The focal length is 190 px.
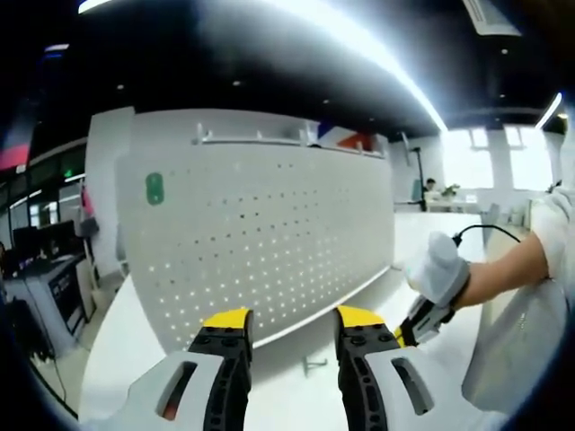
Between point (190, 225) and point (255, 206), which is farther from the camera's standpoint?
point (255, 206)

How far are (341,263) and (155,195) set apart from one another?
40.7 cm

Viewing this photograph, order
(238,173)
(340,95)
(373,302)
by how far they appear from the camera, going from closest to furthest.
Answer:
(238,173) < (373,302) < (340,95)

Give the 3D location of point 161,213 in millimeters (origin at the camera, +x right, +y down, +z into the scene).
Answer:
(-179, -8, 222)

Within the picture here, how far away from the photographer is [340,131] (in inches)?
155.29

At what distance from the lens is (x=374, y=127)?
3.925 metres

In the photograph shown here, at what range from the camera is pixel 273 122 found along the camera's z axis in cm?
306.1

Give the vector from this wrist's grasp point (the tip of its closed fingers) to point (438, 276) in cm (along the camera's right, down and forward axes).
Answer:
(16.4, 1.1, 3.0)

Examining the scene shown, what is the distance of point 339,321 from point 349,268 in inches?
15.64

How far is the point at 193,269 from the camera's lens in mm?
252

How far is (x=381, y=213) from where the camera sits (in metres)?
0.540

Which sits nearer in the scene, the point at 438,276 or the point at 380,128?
the point at 438,276

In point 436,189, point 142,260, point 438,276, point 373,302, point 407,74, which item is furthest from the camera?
point 436,189

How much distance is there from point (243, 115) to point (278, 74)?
1.009 metres

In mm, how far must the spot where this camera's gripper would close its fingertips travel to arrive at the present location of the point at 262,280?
209

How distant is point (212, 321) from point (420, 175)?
2.337m

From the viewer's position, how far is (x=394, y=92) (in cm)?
241.1

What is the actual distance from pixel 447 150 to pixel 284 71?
445.6 cm

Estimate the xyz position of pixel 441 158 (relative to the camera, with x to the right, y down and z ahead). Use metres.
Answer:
(3.960, -1.591, 3.641)

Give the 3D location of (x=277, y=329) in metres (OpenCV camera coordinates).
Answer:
(-0.026, 0.223, 0.342)

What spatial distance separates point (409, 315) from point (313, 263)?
0.714 feet

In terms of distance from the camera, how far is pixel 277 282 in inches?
13.28

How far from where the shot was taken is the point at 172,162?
225 mm

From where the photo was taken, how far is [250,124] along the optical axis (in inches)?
111.61

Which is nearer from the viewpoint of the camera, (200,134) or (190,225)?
(190,225)

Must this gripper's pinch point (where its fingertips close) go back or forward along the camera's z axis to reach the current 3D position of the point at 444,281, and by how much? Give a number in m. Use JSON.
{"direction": "forward", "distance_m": 0.025}

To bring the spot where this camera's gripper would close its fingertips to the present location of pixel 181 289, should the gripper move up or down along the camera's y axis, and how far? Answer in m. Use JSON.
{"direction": "down", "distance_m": 0.055}
